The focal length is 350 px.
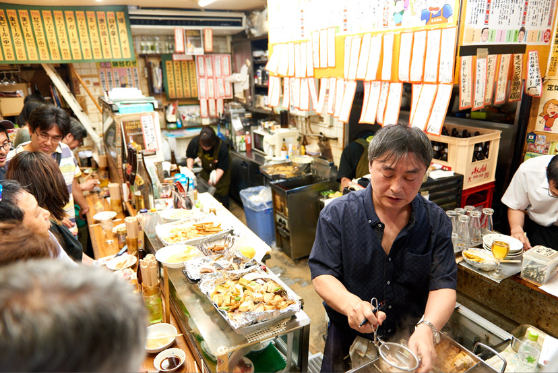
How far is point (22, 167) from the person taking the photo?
93.0 inches

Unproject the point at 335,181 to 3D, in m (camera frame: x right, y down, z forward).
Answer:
(0.77, -0.06, 4.84)

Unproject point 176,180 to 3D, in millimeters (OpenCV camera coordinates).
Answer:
(-980, -58, 3379)

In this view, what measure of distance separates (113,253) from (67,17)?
164 inches

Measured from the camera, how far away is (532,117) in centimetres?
328

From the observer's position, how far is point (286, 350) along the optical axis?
5.76 ft

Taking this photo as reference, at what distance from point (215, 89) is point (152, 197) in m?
4.59

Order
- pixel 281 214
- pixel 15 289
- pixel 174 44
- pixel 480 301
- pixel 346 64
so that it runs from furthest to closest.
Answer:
pixel 174 44, pixel 281 214, pixel 346 64, pixel 480 301, pixel 15 289

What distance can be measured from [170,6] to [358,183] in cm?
468

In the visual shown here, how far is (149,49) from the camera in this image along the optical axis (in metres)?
6.61

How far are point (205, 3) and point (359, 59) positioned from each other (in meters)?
2.63

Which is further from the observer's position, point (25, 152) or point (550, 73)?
point (550, 73)

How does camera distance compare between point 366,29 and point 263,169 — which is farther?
point 263,169

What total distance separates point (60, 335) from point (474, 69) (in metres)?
2.97

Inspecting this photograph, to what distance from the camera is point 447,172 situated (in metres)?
3.31

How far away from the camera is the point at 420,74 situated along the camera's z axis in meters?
2.83

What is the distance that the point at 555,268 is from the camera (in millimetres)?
2244

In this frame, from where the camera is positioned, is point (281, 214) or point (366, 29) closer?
point (366, 29)

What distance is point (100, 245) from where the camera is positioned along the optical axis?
123 inches

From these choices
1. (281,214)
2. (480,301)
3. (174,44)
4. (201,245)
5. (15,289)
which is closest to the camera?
(15,289)

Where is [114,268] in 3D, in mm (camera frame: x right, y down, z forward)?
(-1120, 557, 2418)

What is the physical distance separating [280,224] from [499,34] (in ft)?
10.7

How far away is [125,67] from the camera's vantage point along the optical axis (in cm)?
654
